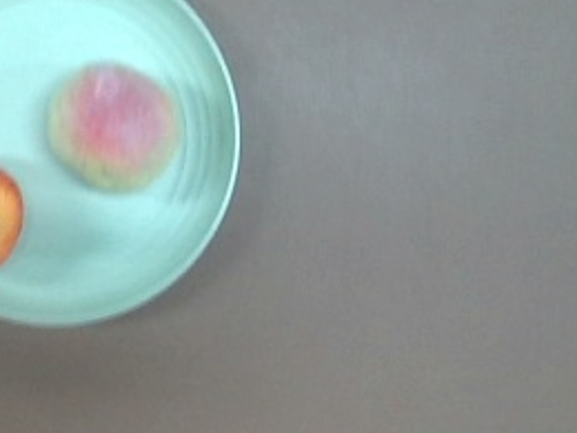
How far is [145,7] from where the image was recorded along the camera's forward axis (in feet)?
1.70

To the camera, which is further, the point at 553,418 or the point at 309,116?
the point at 553,418

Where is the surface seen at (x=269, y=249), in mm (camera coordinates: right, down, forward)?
(-13, 21, 548)

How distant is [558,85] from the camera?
55.9 cm

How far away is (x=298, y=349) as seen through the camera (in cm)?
55.6

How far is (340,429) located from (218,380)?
8.6cm

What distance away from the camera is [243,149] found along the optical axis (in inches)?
21.26

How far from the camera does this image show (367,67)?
0.55 m

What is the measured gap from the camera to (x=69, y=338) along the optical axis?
0.54m

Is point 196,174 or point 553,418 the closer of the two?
point 196,174

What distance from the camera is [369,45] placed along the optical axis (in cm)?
54.4

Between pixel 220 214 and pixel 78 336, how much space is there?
12.3cm

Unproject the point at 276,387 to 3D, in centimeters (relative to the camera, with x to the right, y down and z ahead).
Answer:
(-0.9, 11.1, 55.7)

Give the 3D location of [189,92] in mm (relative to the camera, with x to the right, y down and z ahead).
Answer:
(-62, -76, 528)

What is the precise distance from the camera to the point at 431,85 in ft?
1.80

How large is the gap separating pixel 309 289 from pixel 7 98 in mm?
224

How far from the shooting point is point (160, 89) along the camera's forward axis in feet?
1.56

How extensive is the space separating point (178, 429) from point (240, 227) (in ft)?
0.45

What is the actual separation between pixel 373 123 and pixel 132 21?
6.35 inches

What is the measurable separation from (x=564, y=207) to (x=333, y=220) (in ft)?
0.47

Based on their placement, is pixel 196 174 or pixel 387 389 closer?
pixel 196 174
